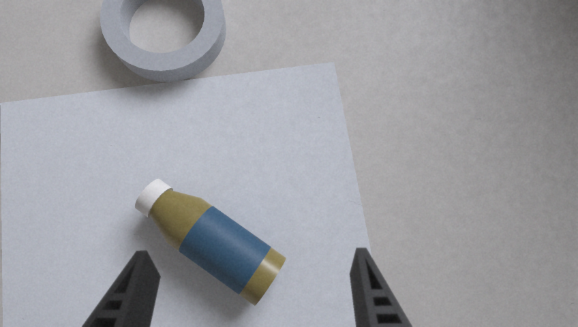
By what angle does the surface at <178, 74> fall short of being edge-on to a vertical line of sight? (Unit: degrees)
0
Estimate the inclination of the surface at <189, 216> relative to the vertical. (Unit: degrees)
74
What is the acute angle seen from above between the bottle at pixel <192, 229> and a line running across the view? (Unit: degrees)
34
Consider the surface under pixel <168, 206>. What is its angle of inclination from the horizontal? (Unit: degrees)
23
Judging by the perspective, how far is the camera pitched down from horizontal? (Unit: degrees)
78
